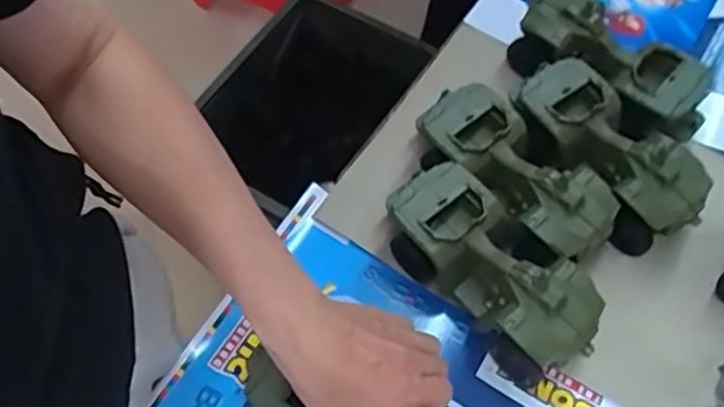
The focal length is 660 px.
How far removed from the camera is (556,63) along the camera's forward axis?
61.4 centimetres

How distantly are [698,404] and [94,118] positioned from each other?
1.614ft

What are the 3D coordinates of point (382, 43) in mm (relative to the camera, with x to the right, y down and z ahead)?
(35, -288, 1177)

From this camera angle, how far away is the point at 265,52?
1242 mm

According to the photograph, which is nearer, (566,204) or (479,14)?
(566,204)

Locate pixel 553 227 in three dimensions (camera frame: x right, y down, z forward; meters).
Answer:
(0.150, 0.018, 0.529)

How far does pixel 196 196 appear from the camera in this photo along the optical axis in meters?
0.38

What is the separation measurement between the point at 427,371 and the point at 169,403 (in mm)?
209

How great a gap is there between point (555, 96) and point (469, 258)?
0.572ft

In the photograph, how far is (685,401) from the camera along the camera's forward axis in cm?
53.9

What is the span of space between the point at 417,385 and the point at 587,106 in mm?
311

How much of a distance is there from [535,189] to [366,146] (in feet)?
0.60

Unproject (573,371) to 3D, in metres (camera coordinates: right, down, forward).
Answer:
(0.167, 0.133, 0.540)

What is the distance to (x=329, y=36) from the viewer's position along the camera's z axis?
121.4 cm

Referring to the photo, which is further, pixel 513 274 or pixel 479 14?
pixel 479 14

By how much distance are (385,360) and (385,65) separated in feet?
2.73

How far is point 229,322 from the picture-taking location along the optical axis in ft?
1.79

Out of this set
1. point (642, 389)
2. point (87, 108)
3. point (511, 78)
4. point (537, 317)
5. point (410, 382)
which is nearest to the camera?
point (87, 108)

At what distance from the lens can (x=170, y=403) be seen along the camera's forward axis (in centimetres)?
51.4

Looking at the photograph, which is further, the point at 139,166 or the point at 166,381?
the point at 166,381

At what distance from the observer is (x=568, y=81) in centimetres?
59.9

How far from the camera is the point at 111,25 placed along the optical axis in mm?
364

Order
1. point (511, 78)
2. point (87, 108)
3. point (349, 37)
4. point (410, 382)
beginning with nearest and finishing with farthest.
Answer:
point (87, 108) → point (410, 382) → point (511, 78) → point (349, 37)
